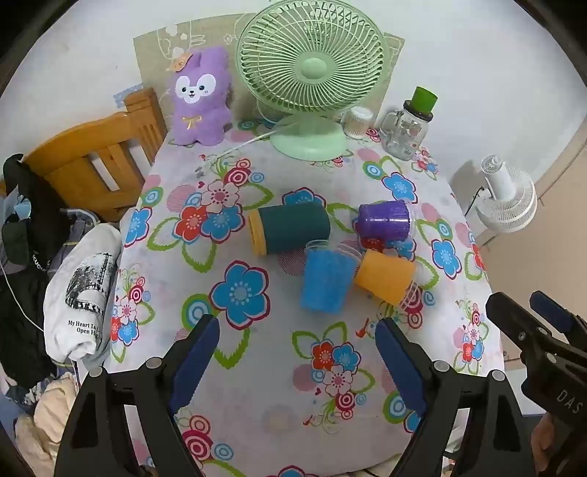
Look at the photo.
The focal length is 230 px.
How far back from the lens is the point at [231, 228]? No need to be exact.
35 cm
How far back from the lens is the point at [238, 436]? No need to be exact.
22 cm
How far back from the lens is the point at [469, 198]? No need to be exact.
85 cm
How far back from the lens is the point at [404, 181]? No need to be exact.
45 cm
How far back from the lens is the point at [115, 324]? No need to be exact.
26 cm
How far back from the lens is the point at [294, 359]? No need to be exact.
28 cm
